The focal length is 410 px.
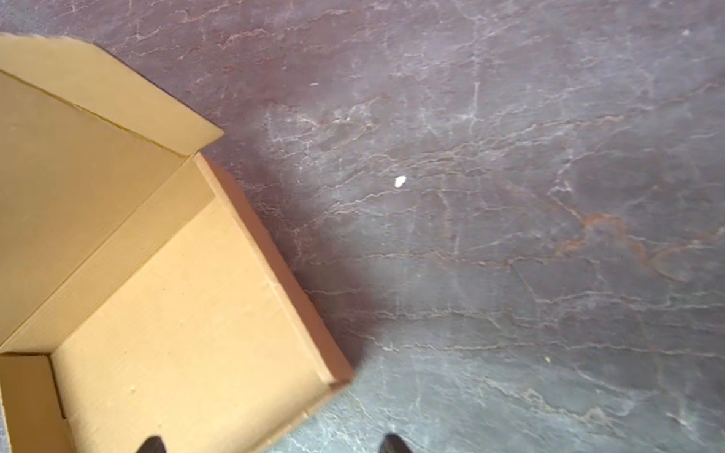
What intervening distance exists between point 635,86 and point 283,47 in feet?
0.714

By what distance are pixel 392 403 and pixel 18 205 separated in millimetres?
203

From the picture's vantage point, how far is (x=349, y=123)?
0.923 ft

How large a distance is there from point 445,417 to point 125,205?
0.197 metres

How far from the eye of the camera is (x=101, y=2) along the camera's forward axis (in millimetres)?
412

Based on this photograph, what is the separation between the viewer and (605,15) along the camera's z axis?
263 mm

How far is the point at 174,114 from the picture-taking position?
176 mm

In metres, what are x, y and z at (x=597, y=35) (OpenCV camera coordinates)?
(0.122, -0.097, 0.260)

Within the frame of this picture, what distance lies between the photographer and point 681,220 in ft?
0.733

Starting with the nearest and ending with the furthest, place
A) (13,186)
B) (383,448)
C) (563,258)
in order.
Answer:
(383,448), (13,186), (563,258)

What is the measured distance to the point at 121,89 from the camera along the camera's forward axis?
0.471 feet

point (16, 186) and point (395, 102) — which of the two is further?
point (395, 102)

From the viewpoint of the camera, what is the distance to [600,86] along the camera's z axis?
0.251 metres

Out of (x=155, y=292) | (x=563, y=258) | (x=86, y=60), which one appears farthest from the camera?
(x=155, y=292)

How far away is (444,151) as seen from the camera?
0.259m

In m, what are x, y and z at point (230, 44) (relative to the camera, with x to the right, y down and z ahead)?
(-0.113, -0.145, 0.335)

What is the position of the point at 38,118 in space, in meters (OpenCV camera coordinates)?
(-0.121, -0.038, 0.132)

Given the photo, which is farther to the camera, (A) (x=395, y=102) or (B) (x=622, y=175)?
(A) (x=395, y=102)

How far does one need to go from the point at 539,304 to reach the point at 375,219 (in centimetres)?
9.1

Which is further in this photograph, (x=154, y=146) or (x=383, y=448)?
(x=154, y=146)

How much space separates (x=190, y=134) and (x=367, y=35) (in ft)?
0.517

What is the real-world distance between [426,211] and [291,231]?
84mm

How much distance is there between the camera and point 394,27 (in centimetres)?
29.6
